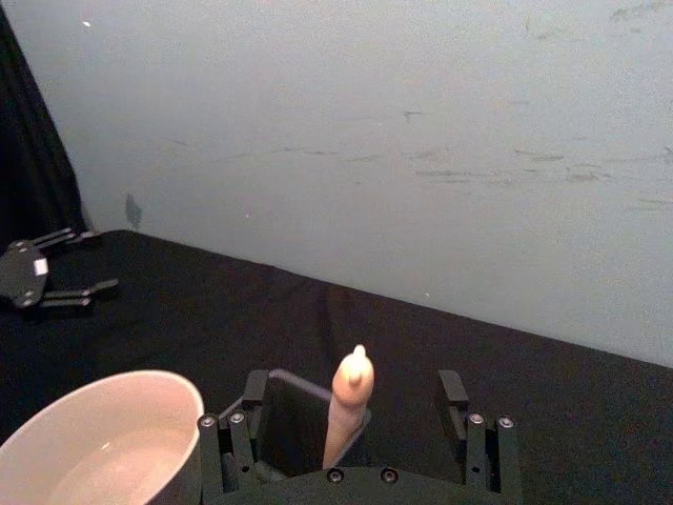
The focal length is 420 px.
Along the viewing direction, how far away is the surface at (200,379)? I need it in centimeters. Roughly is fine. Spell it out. forty-two centimetres
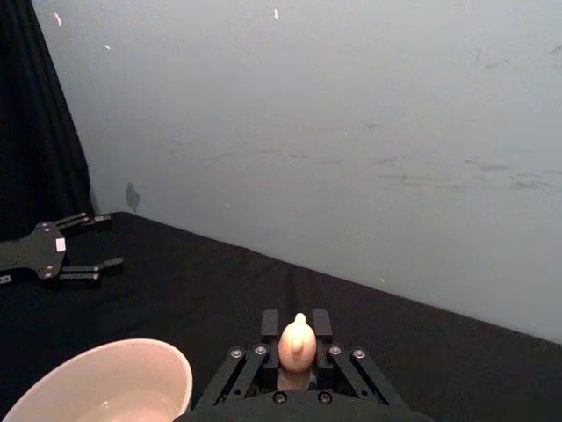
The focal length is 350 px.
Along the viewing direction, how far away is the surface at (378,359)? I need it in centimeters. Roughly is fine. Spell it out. thirty-six centimetres
